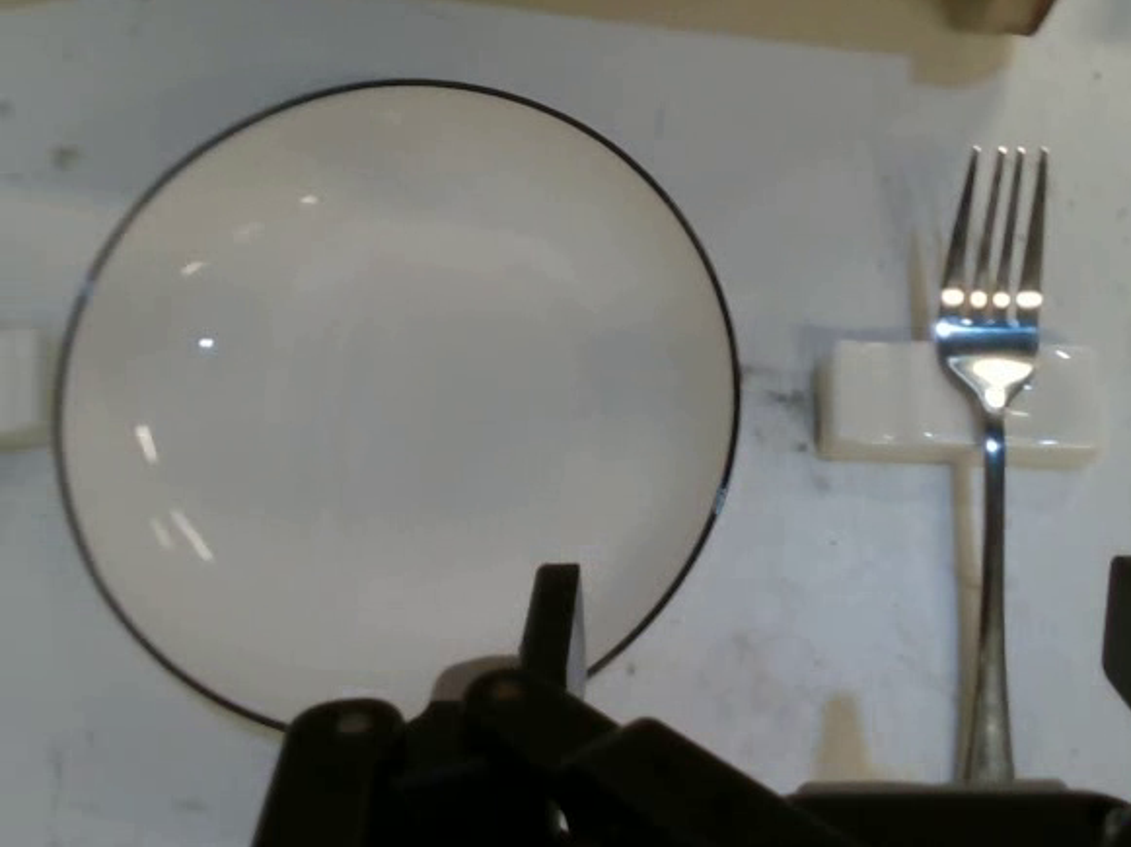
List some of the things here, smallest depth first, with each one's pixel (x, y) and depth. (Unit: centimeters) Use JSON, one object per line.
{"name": "silver metal fork", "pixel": [985, 326], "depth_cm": 33.1}
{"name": "white plate", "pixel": [368, 361], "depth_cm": 34.7}

